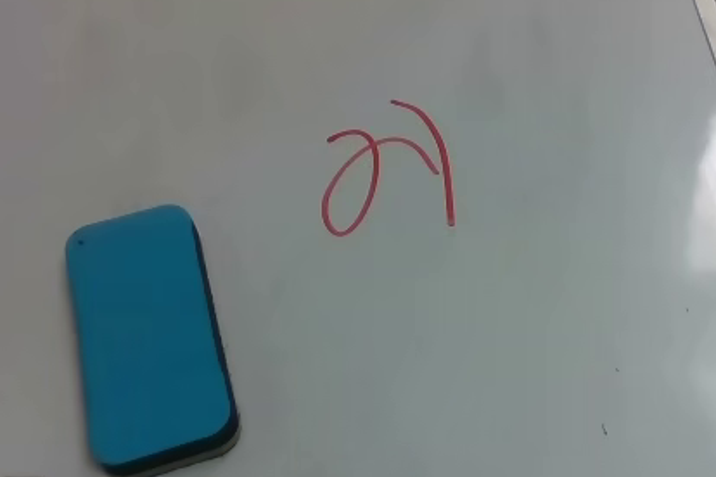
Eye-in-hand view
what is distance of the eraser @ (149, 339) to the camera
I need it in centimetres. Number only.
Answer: 39.8
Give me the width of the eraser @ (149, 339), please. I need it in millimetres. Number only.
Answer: 52
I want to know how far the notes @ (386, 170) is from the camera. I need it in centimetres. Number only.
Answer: 45.8
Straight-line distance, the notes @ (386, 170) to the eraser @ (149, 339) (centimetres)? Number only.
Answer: 12.7
